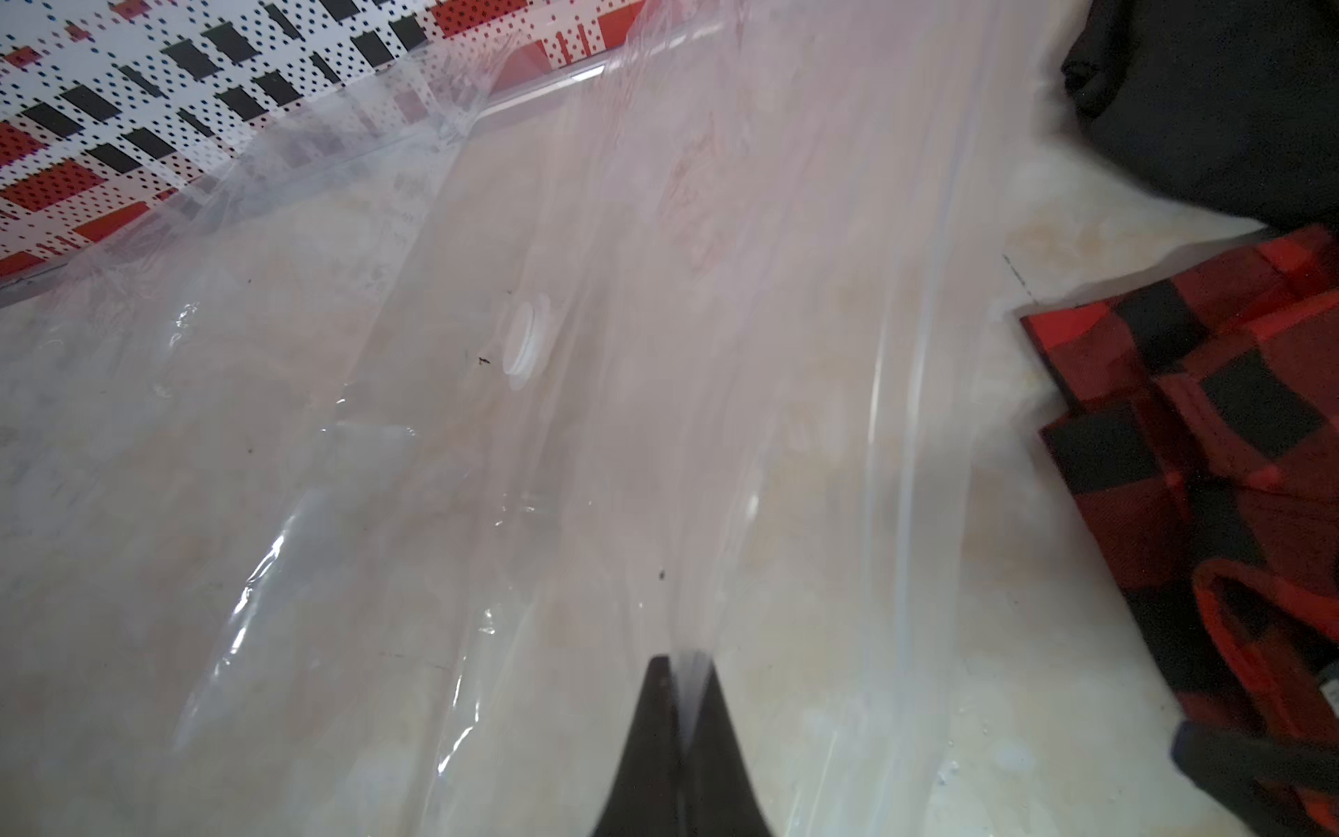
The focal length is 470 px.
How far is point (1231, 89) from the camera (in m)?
0.248
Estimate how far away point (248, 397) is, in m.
0.319
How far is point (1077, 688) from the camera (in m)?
0.211
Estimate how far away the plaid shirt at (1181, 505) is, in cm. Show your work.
Real size ≈ 19.0 cm
Edge pixels: (1181, 273), (1181, 703)
Size in pixels = 703 - 273 = 430 px
Distance = focal length * real size / size in pixels = 470 * 19.0 / 430 = 20.8 cm
